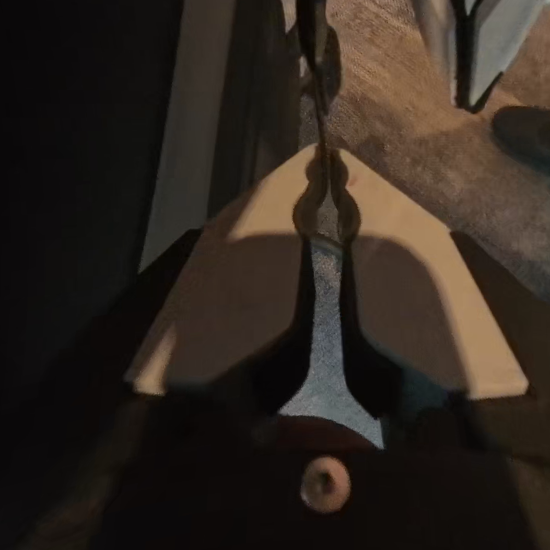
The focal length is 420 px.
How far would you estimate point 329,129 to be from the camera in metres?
0.87

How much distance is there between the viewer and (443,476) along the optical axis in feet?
0.18

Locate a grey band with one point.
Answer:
[202,70]

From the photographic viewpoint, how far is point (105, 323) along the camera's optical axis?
0.269ft

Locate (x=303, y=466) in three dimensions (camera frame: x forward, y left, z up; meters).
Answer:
(0.057, -0.004, -0.022)

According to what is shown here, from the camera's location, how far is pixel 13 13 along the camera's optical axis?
0.14 meters

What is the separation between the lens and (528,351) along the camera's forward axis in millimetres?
68

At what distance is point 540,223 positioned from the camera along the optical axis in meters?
0.77

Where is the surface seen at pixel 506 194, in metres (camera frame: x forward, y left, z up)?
(0.781, -0.473, 0.163)

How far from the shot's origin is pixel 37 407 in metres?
0.07

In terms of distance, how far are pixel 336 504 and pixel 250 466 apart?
0.01 m

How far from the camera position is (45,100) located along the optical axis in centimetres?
16.9
